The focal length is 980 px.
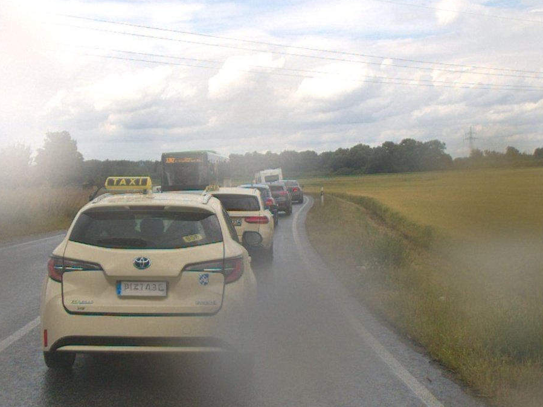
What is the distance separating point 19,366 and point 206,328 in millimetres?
2045

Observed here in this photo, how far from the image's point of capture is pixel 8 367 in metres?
8.06

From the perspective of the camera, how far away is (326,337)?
10044 millimetres

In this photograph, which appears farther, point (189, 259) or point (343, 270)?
point (343, 270)

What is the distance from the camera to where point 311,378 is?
304 inches

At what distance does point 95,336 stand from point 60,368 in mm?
567

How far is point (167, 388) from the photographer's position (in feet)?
23.4

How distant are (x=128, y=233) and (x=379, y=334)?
298 cm

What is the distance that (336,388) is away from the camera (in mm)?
7497

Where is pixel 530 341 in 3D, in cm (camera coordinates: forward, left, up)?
(843, -218, -111)

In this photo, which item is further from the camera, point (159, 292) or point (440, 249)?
point (440, 249)

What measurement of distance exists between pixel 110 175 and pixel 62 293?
158cm

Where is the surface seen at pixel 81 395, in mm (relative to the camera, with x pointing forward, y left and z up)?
(7127, 1400, -1347)

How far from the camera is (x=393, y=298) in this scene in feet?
40.7

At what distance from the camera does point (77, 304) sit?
278 inches

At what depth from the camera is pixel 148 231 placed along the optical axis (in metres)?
7.89

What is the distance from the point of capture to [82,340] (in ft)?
23.6

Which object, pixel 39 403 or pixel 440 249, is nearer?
pixel 39 403

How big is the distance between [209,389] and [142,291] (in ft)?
2.95

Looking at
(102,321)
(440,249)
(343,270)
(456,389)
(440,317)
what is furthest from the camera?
(440,249)

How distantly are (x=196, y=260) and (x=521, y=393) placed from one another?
2468 mm

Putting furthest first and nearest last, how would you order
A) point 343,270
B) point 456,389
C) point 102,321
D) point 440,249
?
point 440,249 → point 343,270 → point 456,389 → point 102,321

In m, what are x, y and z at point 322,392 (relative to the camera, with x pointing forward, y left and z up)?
(7.41, -0.38, -1.35)
